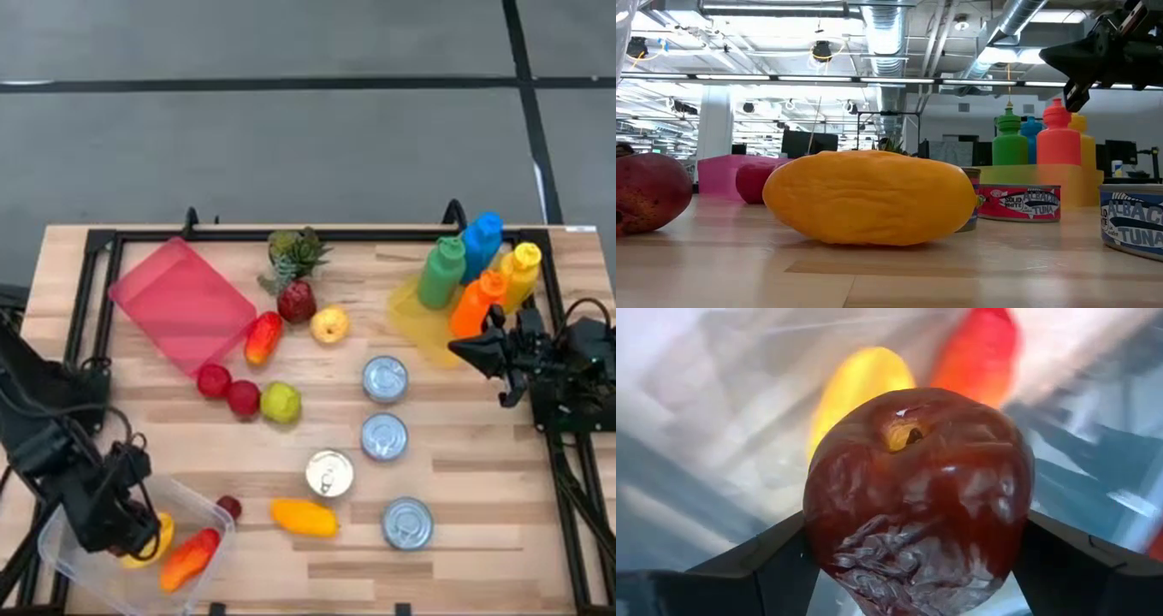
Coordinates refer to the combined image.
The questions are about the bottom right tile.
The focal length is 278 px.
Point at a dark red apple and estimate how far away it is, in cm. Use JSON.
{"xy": [914, 497], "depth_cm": 6.8}
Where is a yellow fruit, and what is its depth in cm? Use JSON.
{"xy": [860, 385], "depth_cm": 18.6}
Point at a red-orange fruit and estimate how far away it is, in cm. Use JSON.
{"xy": [979, 351], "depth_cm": 18.9}
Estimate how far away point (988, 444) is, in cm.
7.2
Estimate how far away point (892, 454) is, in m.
0.074
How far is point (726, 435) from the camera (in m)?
0.208
